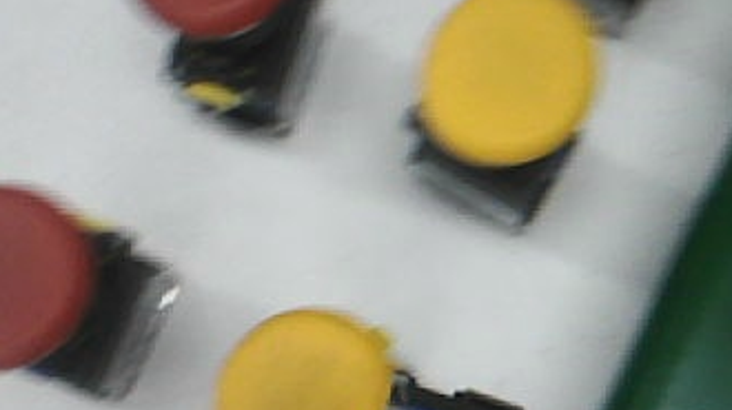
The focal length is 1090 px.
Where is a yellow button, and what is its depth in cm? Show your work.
Pixel: (513, 63)
Opposite edges: (427, 64), (594, 85)
Size in pixels = sqrt((594 - 427)^2 + (85 - 64)^2) = 168 px
Real size: about 3.6 cm
Depth = focal length * real size / size in pixels = 1090 * 3.6 / 168 = 23.4 cm
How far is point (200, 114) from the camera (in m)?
0.304
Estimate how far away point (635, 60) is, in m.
0.307
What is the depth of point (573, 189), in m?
0.303
